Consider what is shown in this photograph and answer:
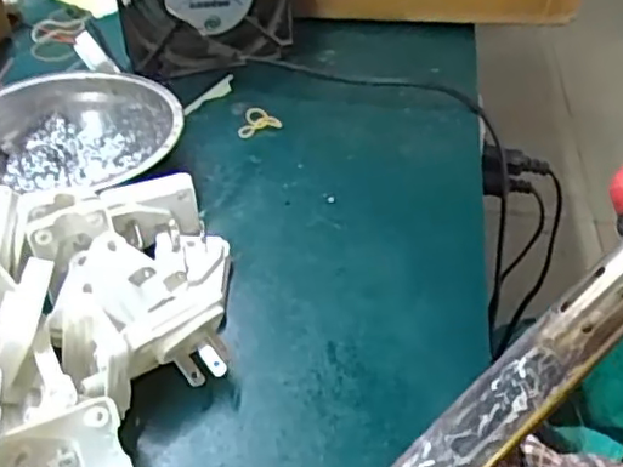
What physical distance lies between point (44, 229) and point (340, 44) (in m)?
0.307

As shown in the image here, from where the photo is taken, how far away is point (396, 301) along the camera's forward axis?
0.367 m

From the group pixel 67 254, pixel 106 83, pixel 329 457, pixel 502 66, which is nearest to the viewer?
pixel 329 457

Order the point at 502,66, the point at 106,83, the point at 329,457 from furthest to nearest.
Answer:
the point at 502,66 > the point at 106,83 > the point at 329,457

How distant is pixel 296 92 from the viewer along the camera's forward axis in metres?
0.507

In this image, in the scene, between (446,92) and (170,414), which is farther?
(446,92)

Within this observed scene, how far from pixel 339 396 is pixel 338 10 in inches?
14.25

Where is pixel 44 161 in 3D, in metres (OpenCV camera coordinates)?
(-0.151, -0.041, 0.419)

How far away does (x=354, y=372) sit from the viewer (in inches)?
13.18

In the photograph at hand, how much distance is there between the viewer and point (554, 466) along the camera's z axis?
1.143ft

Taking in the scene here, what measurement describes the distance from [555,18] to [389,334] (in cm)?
34.2

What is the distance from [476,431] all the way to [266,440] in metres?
0.165

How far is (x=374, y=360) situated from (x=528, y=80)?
4.921 ft

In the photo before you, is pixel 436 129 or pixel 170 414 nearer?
pixel 170 414

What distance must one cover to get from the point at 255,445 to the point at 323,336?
64mm

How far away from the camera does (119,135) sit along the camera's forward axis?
46.2cm

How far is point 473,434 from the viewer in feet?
0.519

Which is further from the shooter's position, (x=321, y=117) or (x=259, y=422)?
(x=321, y=117)

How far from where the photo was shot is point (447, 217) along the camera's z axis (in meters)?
0.411

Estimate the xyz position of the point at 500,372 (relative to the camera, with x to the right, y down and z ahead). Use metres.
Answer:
(0.040, 0.029, 0.159)

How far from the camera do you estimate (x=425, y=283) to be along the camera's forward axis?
37.6 centimetres

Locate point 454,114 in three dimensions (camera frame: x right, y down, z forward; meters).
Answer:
(0.095, -0.079, 0.490)

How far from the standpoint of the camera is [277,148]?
0.466m
